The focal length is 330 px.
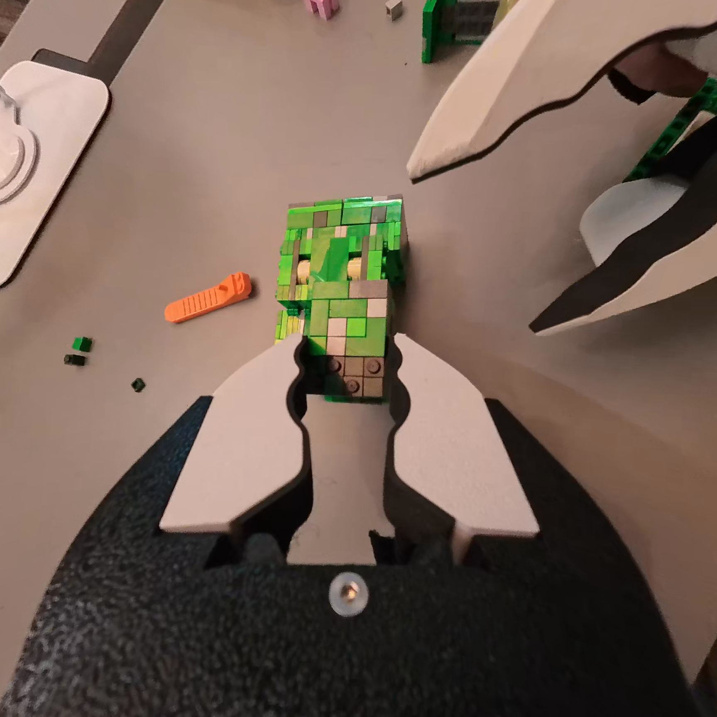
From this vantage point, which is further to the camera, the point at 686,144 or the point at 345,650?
the point at 686,144

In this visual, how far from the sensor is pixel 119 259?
0.274 m

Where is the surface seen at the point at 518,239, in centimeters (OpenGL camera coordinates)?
(9.9, 7.3, -21.2)

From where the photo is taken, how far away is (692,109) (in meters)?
0.187

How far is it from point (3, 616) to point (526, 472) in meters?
0.376

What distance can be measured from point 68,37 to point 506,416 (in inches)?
21.79

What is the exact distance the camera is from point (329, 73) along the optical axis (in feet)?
0.871

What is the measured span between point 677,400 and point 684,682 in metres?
0.182

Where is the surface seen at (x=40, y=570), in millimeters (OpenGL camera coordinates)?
(-234, -156, -234)

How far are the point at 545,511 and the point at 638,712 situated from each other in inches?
1.13

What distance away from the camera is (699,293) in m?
0.188

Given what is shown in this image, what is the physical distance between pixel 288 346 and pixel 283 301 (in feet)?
0.193

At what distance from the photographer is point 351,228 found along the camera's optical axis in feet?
0.597

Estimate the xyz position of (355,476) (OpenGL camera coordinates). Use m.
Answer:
(-0.002, -0.073, -0.205)

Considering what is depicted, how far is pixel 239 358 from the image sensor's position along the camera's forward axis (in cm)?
23.6

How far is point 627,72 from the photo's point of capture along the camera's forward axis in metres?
0.139

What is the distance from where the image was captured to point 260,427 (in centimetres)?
8.2

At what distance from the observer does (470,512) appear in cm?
6.5

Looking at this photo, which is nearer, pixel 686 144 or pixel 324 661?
pixel 324 661

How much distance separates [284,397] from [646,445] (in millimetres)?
194
